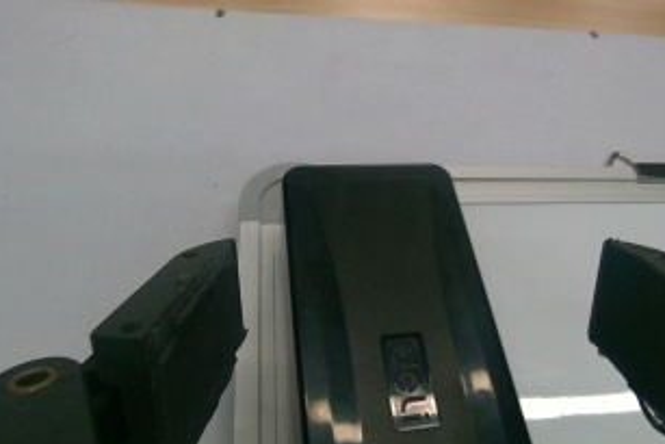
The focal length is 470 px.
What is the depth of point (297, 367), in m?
0.10
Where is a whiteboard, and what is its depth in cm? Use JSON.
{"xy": [581, 293], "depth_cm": 15.9}
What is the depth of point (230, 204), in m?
0.17
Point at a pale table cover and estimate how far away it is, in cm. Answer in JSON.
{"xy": [72, 139], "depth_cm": 17.5}
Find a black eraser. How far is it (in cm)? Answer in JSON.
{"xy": [401, 358], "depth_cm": 10.7}
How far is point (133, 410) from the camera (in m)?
0.07
